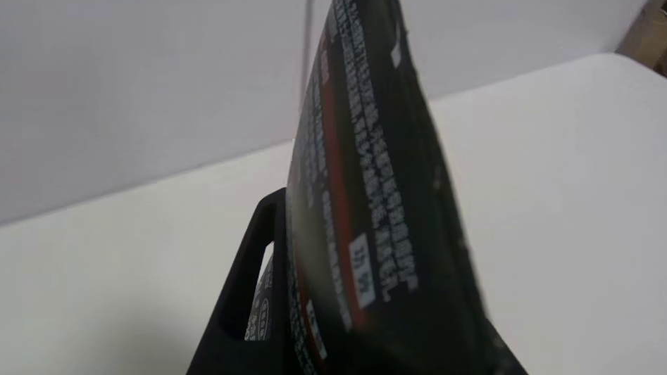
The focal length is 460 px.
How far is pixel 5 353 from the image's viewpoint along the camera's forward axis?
24.0 centimetres

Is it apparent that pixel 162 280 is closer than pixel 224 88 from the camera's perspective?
Yes

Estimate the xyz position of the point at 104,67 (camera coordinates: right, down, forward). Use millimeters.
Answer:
(-137, -72, 262)

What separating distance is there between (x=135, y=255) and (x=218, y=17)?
165mm

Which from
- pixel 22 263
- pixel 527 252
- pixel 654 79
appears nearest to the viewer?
pixel 22 263

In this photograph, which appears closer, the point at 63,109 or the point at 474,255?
the point at 63,109

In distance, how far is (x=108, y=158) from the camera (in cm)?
30.2

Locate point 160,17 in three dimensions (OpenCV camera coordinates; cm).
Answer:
(-10.2, -10.0, 26.2)

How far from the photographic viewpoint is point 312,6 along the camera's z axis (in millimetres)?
314

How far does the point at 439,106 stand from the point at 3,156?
0.36 m

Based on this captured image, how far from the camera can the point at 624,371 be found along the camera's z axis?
0.28m

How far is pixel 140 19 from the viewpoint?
256mm

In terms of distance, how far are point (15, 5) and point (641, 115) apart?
515 mm

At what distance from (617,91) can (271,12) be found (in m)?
0.37

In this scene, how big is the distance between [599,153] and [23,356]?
1.511 feet

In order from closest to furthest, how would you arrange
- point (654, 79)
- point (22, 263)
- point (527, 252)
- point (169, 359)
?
point (169, 359)
point (22, 263)
point (527, 252)
point (654, 79)

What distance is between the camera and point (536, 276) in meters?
0.32

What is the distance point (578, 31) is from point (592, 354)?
349 millimetres

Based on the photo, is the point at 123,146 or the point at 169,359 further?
the point at 123,146

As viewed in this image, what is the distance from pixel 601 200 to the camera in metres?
0.38

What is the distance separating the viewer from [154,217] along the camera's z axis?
1.044ft

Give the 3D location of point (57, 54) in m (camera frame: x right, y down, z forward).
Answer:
(-0.155, -0.075, 0.243)

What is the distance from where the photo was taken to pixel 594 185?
0.39 metres
